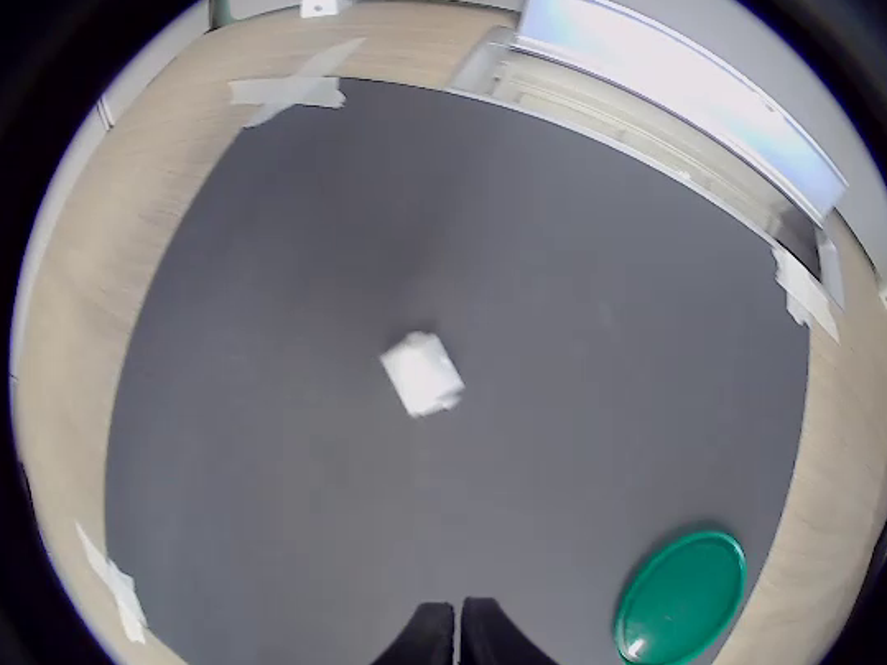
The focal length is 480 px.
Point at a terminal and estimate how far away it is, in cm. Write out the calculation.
Location: (422, 376)
Opposite edges: (403, 338), (441, 409)
Span in pixels = √((441 − 403)² + (409 − 338)²) = 81 px
True span ≈ 3.2 cm
Depth = focal length × true span ÷ span in pixels = 480 × 3.2 ÷ 81 = 19.0 cm
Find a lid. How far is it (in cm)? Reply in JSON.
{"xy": [678, 598], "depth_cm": 18.0}
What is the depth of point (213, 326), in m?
0.189
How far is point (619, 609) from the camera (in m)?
0.179
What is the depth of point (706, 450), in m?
0.199
